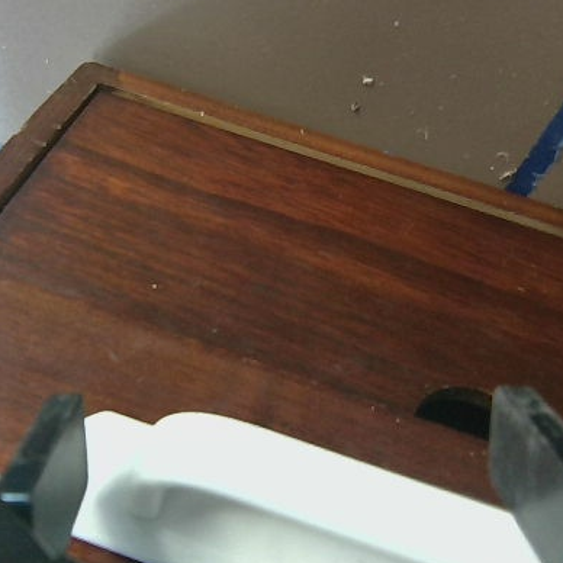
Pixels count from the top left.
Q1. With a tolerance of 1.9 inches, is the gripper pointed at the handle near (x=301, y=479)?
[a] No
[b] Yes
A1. [b] Yes

